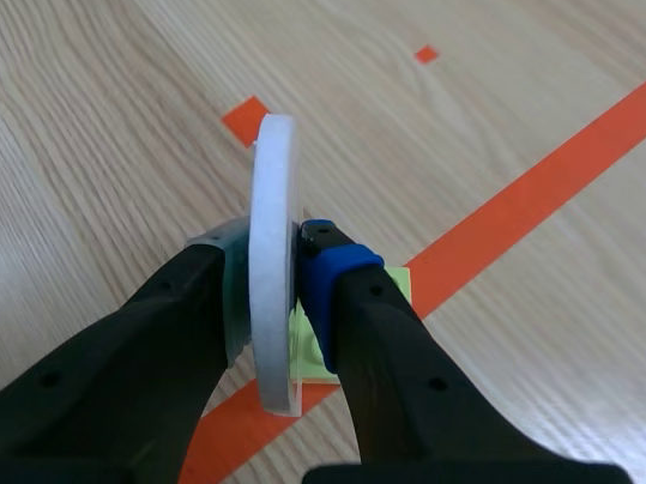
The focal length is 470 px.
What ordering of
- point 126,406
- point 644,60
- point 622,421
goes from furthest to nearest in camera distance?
1. point 644,60
2. point 622,421
3. point 126,406

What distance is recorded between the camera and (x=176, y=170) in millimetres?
195

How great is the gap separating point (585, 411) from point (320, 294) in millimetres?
117

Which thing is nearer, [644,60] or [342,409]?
[342,409]

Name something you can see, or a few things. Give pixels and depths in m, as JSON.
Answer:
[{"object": "flat white leaf token", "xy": [272, 252], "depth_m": 0.087}]

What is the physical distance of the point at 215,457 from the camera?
154 mm

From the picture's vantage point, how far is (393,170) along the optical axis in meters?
0.20

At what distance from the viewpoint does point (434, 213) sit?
0.617 ft

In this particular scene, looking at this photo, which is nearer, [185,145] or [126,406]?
[126,406]

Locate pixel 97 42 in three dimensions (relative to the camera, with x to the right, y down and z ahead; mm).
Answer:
(-109, -97, 223)

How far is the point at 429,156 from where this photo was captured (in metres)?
0.20

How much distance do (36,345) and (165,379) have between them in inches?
4.53

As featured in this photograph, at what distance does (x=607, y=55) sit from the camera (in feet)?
0.72

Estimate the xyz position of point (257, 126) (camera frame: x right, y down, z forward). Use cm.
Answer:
(-2.9, -5.1, 20.4)

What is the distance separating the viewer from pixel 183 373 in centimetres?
8.8

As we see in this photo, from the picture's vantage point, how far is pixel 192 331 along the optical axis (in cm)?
8.8

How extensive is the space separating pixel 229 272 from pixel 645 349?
15.5 centimetres

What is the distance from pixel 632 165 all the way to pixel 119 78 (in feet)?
0.76
